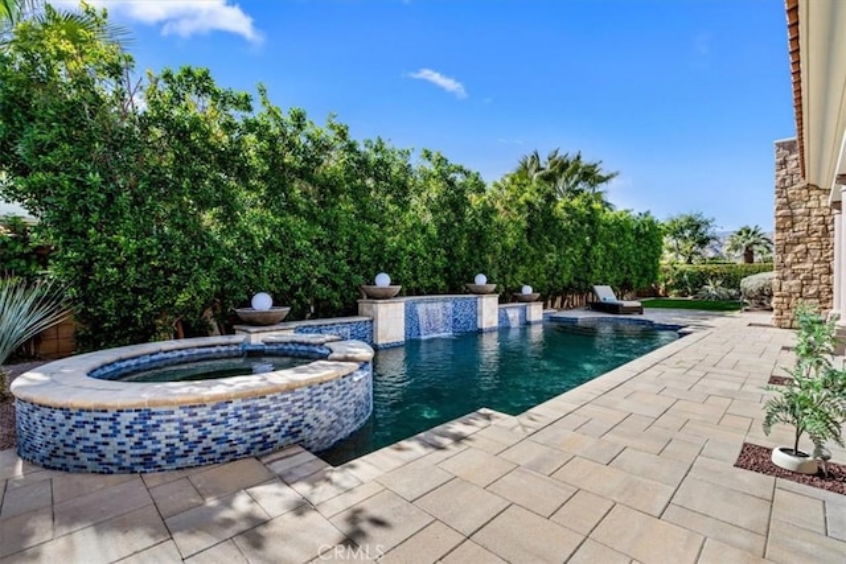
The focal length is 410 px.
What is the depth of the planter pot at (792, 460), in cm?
337.3
